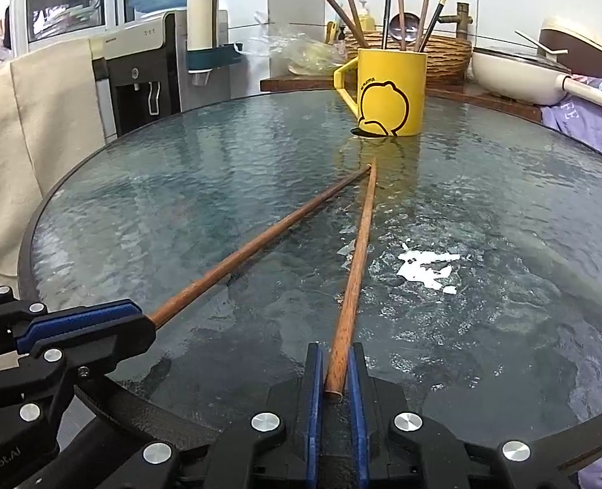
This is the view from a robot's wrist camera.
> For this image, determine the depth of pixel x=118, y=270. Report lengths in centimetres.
I'd estimate 19.9 centimetres.
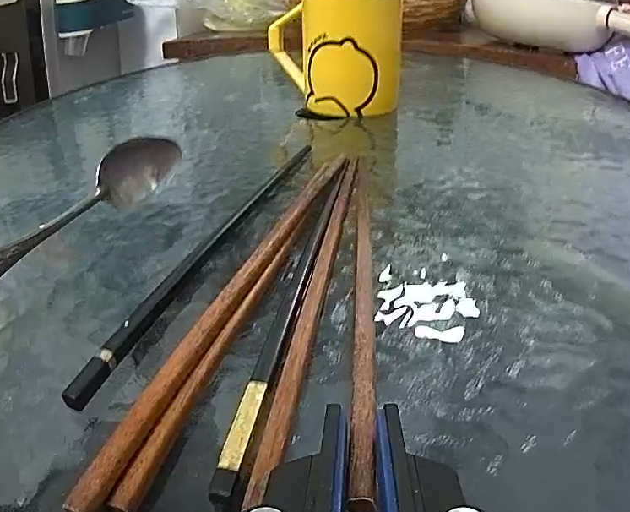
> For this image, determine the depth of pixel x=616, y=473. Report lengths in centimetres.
I'd estimate 12.4 centimetres.
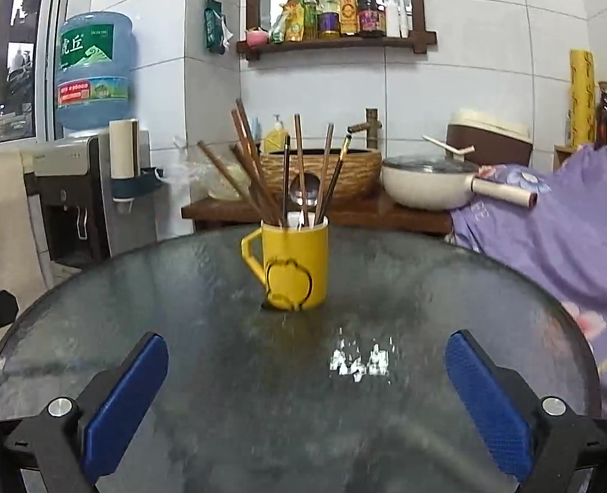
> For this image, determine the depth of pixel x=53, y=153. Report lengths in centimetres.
I'd estimate 85.1 centimetres.
